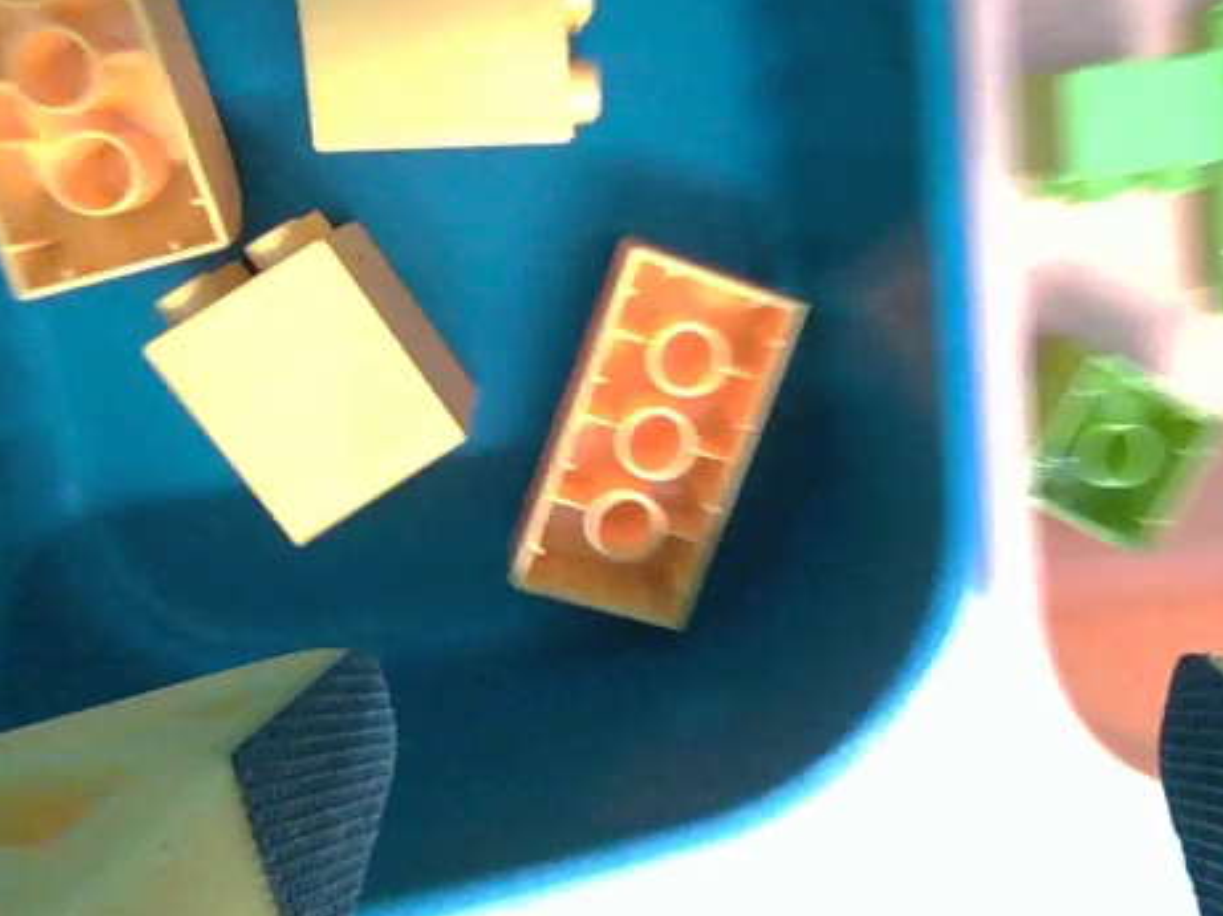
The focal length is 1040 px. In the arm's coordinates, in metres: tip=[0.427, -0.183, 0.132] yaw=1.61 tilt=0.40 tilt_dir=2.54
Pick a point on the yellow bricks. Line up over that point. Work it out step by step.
Yellow bricks: pixel (431, 41)
Spot straight below the gripper: (647, 444)
Offset right in the image ≈ -0.033 m
Offset up in the image ≈ 0.067 m
Image right, in the arm's axes = (cos(yaw), sin(yaw)) = (cos(1.61), sin(1.61)) = (-0.039, 0.999)
Image up, in the arm's axes = (-sin(yaw), cos(yaw)) = (-0.999, -0.039)
Move = offset right × image right + offset up × image up = -0.033 × (-0.039, 0.999) + 0.067 × (-0.999, -0.039) = (-0.066, -0.036) m
Target = tip + move = (0.427, -0.183) + (-0.066, -0.036) = (0.361, -0.219) m
Distance to move = √((-0.066)² + (-0.036)²) = 0.075 m
Lined up before moving (within 0.02 m)? 0.075 ≥ 0.02, so no
